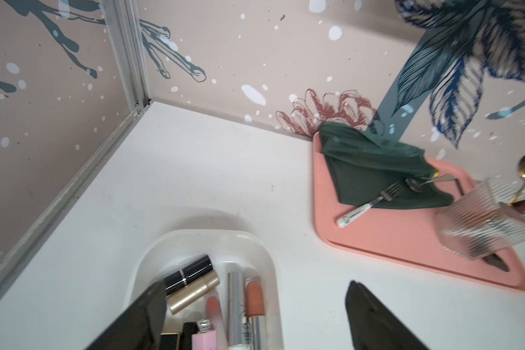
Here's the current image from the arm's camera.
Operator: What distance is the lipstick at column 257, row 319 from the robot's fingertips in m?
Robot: It's 0.211 m.
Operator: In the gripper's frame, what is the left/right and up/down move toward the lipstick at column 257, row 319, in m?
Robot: It's 0.001 m to the right and 0.186 m down.
